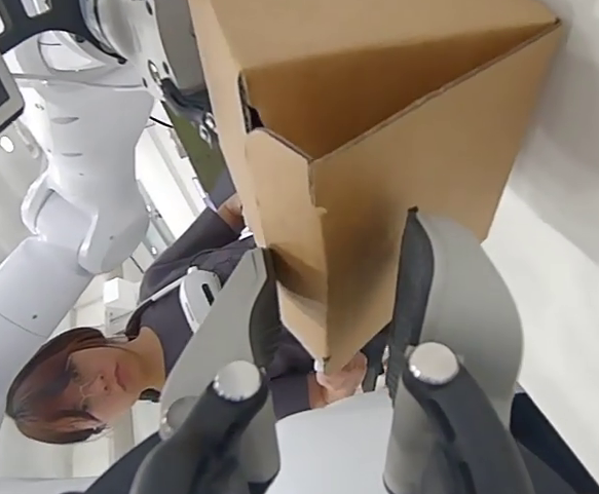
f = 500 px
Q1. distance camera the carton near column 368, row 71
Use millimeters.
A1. 106 millimeters

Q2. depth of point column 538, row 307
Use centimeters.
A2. 20.8 centimeters

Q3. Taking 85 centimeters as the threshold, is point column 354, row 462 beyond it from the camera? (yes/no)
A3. no

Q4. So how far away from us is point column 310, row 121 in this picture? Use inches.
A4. 4.3 inches

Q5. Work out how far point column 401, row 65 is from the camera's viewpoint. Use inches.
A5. 4.2 inches

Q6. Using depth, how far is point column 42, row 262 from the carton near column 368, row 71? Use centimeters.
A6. 52.3 centimeters

